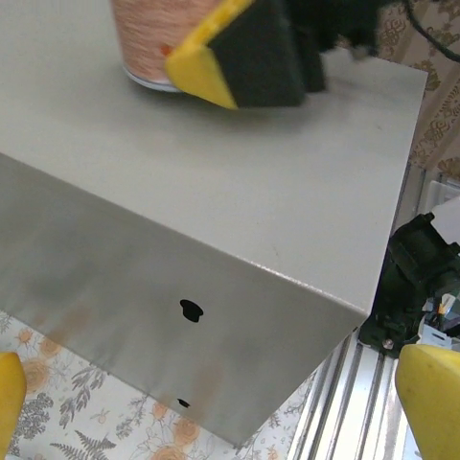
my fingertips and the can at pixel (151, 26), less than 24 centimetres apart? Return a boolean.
true
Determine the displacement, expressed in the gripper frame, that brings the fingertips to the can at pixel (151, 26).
left by 2.7 centimetres, then up by 8.2 centimetres, then forward by 13.4 centimetres
